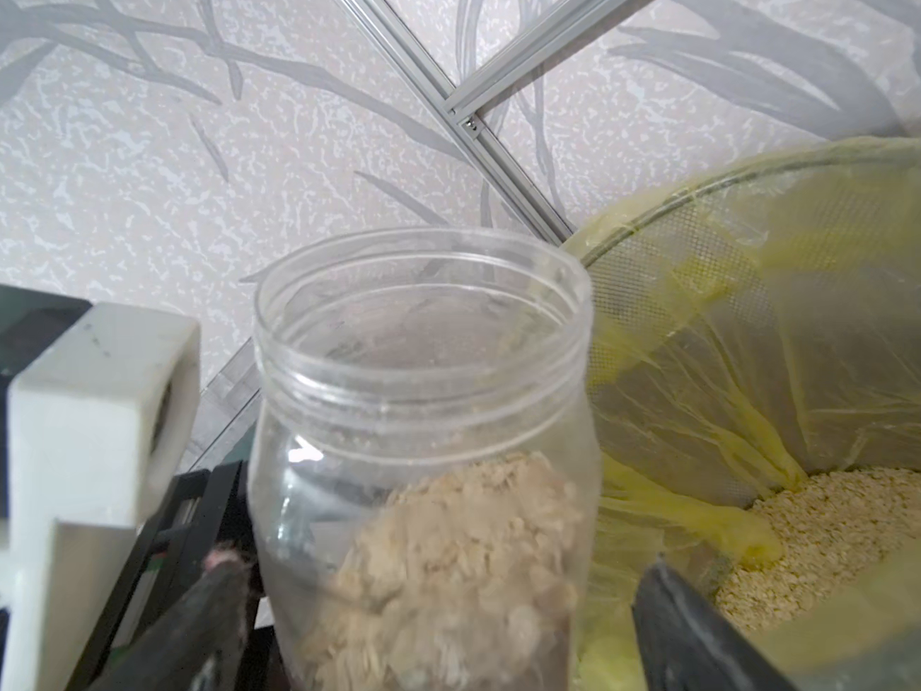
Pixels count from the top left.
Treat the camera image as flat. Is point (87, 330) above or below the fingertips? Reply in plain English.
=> In the camera image, point (87, 330) is above the fingertips.
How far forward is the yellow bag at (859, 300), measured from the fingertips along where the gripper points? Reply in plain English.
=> The fingertips would draw level with the yellow bag at (859, 300) after a forward move of 18.4 centimeters.
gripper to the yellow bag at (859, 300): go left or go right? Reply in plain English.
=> The yellow bag at (859, 300) lies to the gripper's right.
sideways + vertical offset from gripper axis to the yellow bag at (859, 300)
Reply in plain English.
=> In gripper coordinates, pointing the fingers straight at the yellow bag at (859, 300) calls for a shift of 23.9 centimeters to the right and 2.8 centimeters down.
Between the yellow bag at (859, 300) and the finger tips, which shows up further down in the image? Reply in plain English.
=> In the image, the finger tips appear further down.
